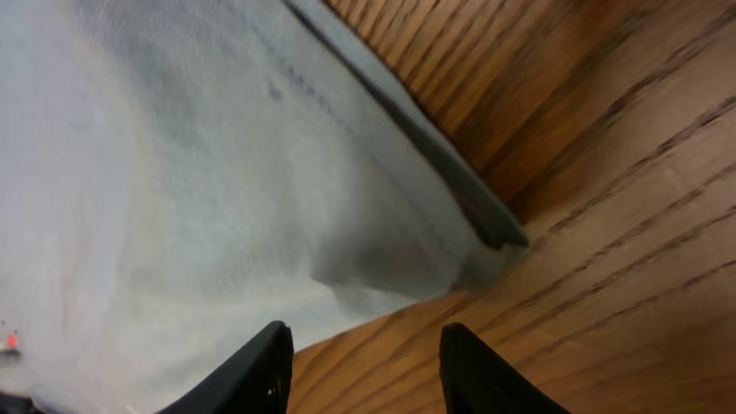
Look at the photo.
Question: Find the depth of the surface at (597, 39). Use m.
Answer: 0.064 m or so.

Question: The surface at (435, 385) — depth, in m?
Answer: I'd say 0.145 m.

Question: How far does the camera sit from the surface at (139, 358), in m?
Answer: Maybe 0.256 m.

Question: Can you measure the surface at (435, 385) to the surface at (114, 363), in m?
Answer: roughly 0.270 m

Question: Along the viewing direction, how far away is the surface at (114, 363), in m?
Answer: Looks like 0.288 m.

